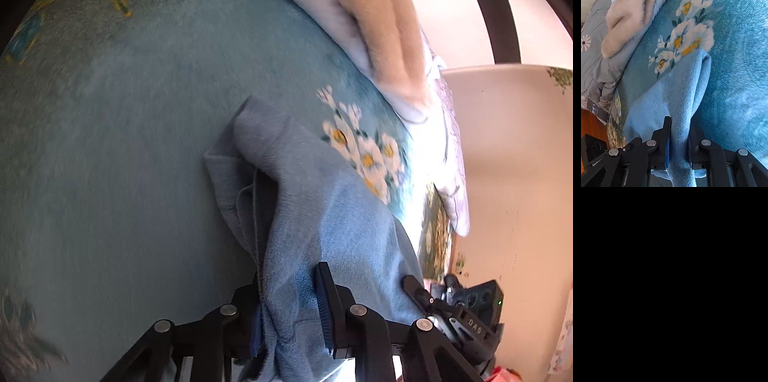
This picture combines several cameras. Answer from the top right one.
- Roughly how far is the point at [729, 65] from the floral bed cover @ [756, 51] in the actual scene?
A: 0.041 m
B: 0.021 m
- A
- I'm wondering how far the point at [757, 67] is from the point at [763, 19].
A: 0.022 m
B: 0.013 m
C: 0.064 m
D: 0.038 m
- C
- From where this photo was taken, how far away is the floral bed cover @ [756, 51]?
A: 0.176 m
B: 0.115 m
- B
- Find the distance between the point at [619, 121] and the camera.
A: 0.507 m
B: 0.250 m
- A
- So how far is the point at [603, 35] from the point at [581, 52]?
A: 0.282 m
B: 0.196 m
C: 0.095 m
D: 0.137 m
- B
